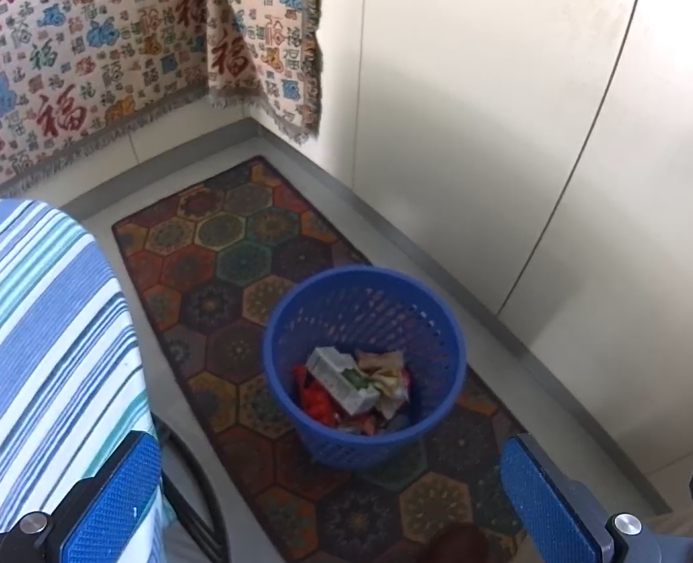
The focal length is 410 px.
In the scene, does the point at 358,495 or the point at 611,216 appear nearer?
the point at 611,216

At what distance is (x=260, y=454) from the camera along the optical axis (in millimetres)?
636

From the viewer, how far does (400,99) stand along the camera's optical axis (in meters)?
0.63

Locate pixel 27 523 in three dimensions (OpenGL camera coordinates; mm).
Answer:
(-65, -47, -54)

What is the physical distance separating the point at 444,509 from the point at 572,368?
29.7 cm

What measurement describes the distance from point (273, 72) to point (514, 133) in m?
0.54

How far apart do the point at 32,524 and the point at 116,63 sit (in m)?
0.96

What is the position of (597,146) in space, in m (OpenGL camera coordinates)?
(0.258, 0.146, -0.353)

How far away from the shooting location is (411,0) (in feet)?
1.61

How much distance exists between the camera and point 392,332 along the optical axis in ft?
2.07

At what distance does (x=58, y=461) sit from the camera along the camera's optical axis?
0.635 feet

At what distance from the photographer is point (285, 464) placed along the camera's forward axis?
62.3 centimetres

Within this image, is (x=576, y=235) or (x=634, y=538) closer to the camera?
(x=634, y=538)

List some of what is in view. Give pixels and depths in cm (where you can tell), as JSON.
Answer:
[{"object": "cream cloth", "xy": [21, 73], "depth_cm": 57.4}, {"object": "blue mesh wastebasket", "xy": [366, 367]}, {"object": "cream cabinet doors", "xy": [531, 112], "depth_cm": 41.7}]

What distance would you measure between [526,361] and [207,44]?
0.92m

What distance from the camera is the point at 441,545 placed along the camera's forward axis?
0.52 meters

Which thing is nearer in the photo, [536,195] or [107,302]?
[107,302]

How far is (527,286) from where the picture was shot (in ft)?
1.81
